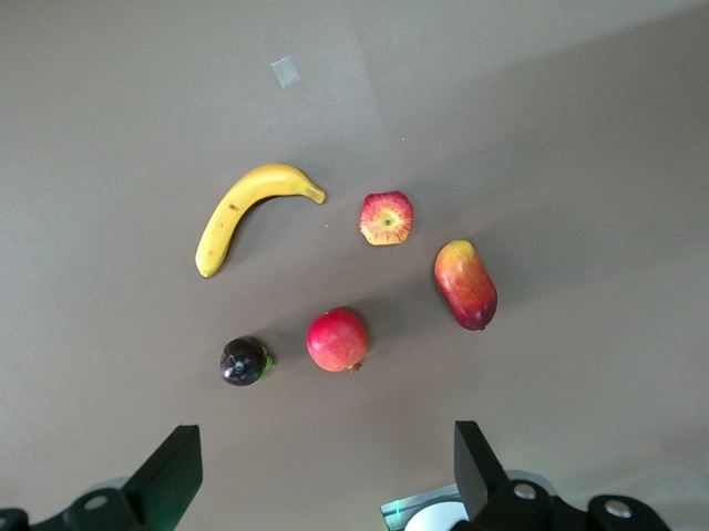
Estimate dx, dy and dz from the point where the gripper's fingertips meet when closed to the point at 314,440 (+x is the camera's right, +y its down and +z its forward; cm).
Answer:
(-5.6, 19.4, 47.9)

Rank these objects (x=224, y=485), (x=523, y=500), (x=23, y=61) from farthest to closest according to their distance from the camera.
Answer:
(x=224, y=485) → (x=23, y=61) → (x=523, y=500)

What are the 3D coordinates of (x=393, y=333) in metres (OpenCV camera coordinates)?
(0.050, 0.088, 0.597)

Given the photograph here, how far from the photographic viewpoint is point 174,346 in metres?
0.598

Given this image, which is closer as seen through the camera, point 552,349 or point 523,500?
point 523,500

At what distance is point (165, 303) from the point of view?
1.905 ft

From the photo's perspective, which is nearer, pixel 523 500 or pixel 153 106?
pixel 523 500

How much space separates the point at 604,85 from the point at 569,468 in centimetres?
55.4

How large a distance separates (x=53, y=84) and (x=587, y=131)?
64.6 centimetres

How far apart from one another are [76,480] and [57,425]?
10.0cm

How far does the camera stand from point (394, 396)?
62.4 cm

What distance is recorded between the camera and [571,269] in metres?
0.575

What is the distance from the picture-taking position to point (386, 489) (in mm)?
669

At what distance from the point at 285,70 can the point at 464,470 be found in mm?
488

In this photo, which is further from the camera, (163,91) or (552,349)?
(552,349)

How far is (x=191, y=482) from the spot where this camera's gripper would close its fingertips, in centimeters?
5.1

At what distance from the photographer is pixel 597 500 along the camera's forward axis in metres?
0.102

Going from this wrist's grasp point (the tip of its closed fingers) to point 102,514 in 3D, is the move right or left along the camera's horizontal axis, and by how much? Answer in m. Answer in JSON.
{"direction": "left", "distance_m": 0.049}

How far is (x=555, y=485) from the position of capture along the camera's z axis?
67.1 centimetres

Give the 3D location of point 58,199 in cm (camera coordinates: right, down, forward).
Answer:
(-38.1, -9.0, 54.0)

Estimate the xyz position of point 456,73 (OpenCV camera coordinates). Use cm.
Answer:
(11.8, -23.5, 50.9)

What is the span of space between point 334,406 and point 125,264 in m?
0.347

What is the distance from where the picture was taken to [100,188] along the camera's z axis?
1.762 feet

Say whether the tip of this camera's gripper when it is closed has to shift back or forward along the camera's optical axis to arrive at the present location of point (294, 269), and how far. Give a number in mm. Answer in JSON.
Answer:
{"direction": "forward", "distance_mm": 406}

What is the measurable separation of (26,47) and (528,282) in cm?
67.8

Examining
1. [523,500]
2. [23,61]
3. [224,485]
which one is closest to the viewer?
[523,500]

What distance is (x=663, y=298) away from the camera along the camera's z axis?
0.588m
